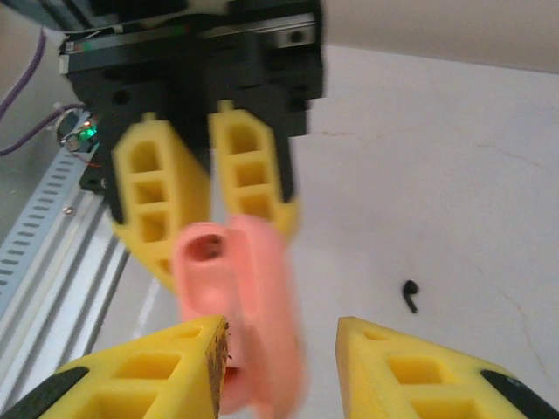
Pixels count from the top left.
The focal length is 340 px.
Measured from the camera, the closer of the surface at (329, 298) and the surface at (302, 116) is the surface at (302, 116).
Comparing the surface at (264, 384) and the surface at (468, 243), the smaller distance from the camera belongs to the surface at (264, 384).
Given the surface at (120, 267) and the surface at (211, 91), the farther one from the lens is the surface at (120, 267).
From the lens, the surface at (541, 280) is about 362 mm away.
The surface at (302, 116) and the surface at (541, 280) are 358 mm apart.
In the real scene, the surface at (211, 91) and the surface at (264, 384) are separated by 90 mm, point to point.
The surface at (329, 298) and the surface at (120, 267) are 218 mm apart.
